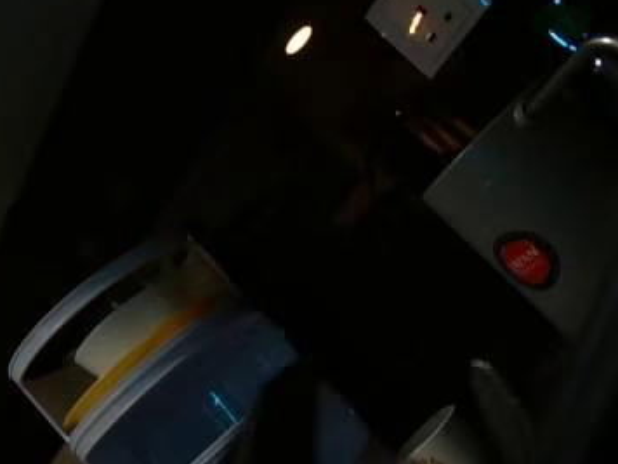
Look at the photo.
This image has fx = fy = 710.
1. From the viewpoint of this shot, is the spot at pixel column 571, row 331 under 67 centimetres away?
yes
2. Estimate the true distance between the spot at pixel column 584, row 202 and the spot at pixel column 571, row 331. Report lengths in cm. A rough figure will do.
roughly 10 centimetres
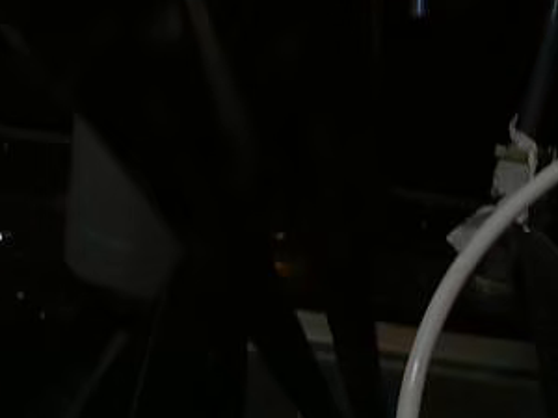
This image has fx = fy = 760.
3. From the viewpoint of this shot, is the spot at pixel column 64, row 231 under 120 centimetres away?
yes
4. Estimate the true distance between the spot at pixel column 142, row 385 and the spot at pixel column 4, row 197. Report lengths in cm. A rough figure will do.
roughly 51 centimetres
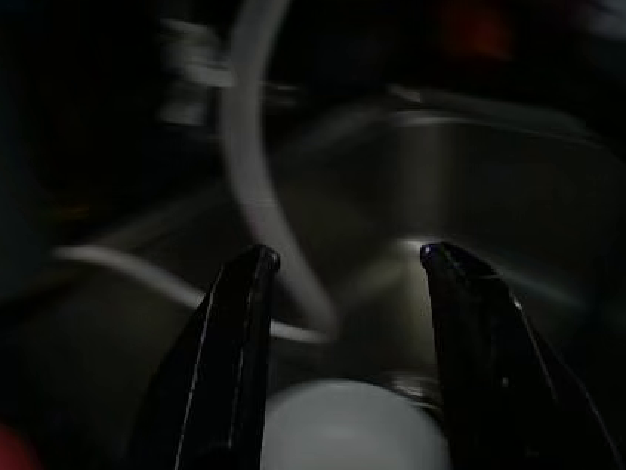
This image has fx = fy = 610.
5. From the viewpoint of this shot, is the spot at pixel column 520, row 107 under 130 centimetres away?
yes
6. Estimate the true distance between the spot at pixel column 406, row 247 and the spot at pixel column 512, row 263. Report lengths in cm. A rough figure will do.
roughly 12 centimetres
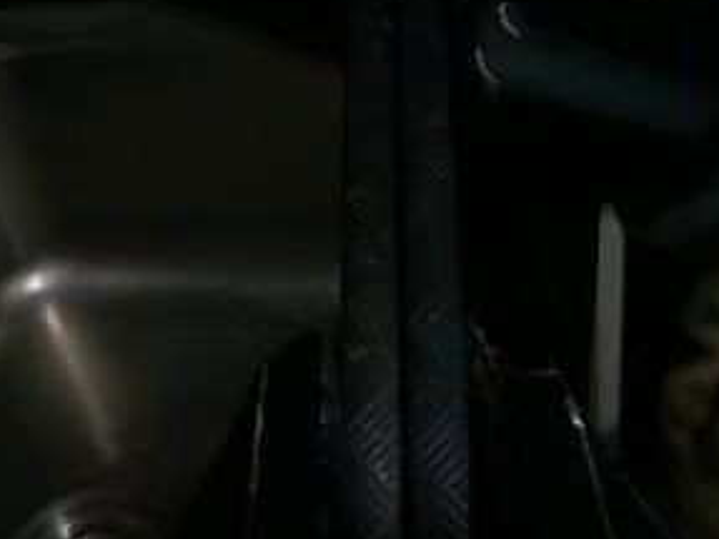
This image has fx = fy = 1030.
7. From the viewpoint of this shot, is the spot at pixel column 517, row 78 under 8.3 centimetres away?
no
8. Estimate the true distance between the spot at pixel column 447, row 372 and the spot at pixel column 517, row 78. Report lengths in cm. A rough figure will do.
roughly 4 centimetres
